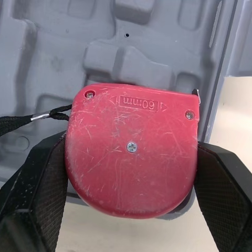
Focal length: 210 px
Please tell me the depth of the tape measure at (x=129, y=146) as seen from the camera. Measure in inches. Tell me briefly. Approximately 3.4 in.
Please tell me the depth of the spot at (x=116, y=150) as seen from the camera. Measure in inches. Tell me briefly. Approximately 3.3 in.
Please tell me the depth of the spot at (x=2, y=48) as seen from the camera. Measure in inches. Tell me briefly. Approximately 4.0 in.
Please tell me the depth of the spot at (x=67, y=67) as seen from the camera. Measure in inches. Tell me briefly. Approximately 4.4 in.
